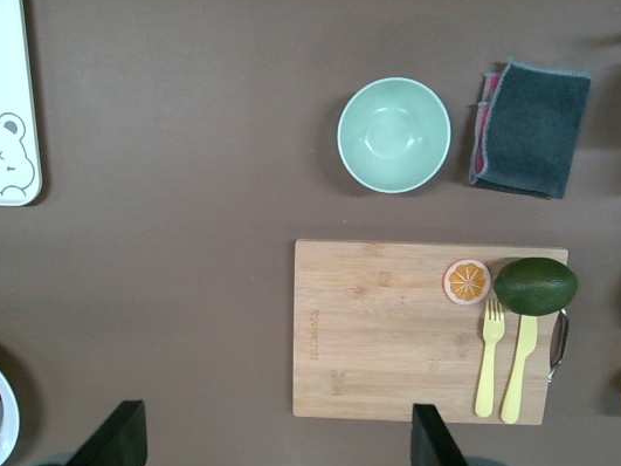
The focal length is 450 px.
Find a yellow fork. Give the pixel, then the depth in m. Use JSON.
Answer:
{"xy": [489, 355], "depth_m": 0.560}

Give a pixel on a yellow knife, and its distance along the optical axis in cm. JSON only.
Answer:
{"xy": [519, 369], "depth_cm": 56.1}

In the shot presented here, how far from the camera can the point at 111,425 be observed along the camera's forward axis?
12.8 centimetres

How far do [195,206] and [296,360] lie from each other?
233mm

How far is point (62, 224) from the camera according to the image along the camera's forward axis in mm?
575

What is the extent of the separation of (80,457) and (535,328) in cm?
55.6

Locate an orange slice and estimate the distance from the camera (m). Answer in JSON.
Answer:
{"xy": [467, 280], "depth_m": 0.544}

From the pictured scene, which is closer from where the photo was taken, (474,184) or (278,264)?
(474,184)

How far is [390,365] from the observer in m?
0.573

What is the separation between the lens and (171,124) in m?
0.547

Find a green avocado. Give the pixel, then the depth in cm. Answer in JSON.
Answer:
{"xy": [536, 285], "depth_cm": 48.7}

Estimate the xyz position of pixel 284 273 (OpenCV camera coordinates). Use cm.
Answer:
(-3.2, 5.1, 57.2)

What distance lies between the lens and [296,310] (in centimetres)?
56.7

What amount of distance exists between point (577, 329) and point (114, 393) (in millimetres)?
621

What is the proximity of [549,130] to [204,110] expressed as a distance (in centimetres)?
39.8

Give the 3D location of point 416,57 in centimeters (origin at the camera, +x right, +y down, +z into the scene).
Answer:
(12.1, -19.9, 52.1)

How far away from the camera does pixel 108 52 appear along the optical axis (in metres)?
0.536

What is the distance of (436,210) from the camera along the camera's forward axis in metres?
0.549

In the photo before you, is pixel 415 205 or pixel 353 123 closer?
pixel 353 123

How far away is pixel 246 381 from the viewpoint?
601 millimetres

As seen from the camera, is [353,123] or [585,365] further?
[585,365]
